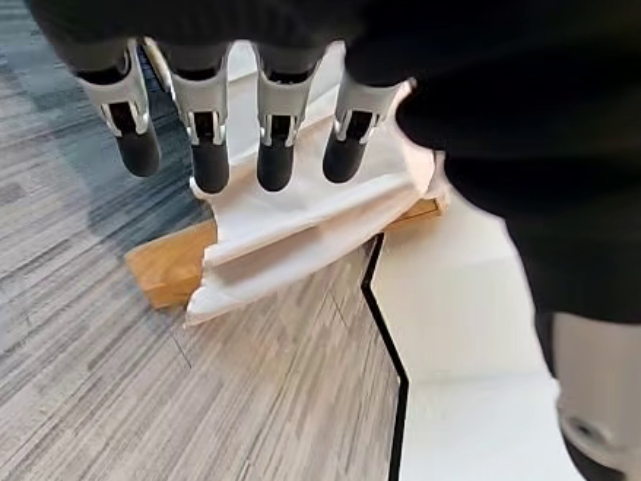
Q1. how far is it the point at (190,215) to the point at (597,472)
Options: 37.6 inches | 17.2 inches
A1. 37.6 inches

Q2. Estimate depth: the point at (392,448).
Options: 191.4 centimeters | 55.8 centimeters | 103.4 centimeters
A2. 191.4 centimeters

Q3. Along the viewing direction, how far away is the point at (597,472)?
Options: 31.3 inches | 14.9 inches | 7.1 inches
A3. 7.1 inches

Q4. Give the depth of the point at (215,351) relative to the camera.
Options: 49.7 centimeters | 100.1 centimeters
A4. 100.1 centimeters

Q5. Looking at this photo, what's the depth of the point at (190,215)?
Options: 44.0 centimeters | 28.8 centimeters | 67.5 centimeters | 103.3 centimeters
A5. 103.3 centimeters

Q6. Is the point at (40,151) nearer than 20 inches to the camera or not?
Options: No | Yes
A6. No

